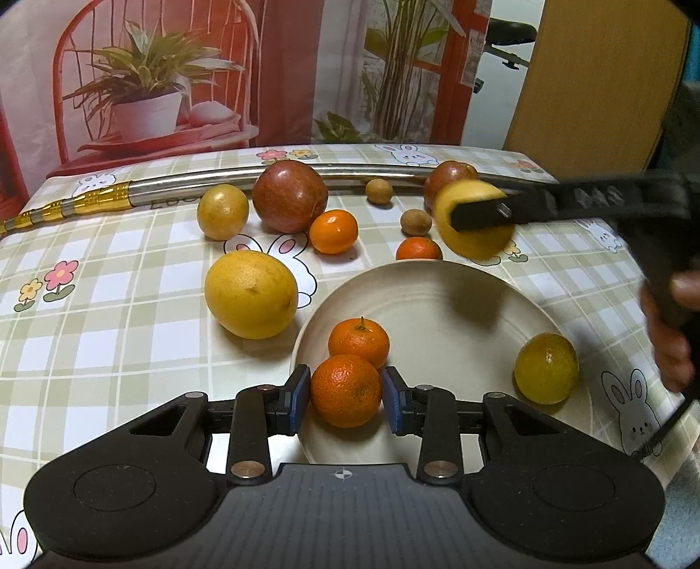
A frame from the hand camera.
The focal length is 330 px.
Ranking the metal pole and the yellow-green fruit at pixel (546, 369) by depth, the farther comes out as the metal pole.
Ranking the plate and the orange by depth, the farther comes out as the plate.
Ranking the big yellow grapefruit and the small tangerine by depth, the farther comes out as the small tangerine.
From the viewpoint of this photo, the yellow fruit at pixel (222, 211) is 0.234 metres away.
Measured across, the small tangerine comes to 0.038 metres.
The dark red apple appears at a camera distance of 0.236 metres.
